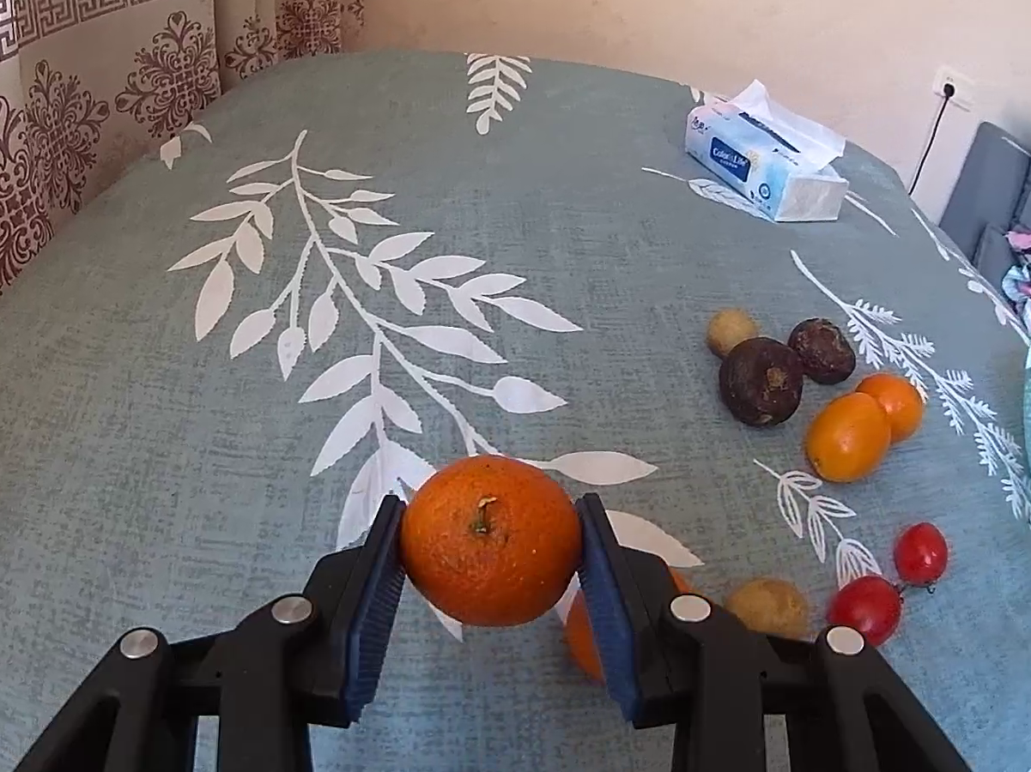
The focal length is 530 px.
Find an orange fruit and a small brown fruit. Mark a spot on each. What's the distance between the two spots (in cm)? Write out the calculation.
Orange fruit: at (488, 533), depth ≈ 9.7 cm
Small brown fruit: at (761, 375), depth ≈ 20.7 cm
Difference in the image plane ≈ 12.1 cm
Depth difference = 20.7 − 9.7 = 11.0 cm
Distance = √(difference in the image plane² + depth difference²) = √(12.1² + 11.0²) = 16.4 cm
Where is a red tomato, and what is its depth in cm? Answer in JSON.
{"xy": [870, 603], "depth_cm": 13.8}
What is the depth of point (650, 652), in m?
0.068
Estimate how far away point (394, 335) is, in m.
0.232
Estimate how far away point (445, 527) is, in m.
0.099
